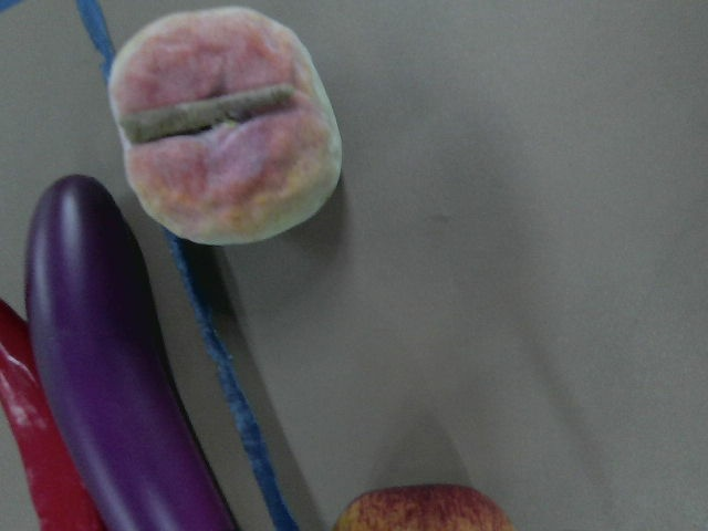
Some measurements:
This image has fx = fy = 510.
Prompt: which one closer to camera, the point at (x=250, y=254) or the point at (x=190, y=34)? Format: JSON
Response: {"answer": "point at (x=190, y=34)"}

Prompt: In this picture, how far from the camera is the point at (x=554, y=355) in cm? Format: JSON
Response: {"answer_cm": 20.0}

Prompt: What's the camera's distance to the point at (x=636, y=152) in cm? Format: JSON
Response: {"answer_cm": 19.5}

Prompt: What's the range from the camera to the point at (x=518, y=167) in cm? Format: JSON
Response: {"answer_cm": 20.1}

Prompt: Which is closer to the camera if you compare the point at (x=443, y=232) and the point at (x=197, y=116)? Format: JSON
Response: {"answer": "point at (x=197, y=116)"}

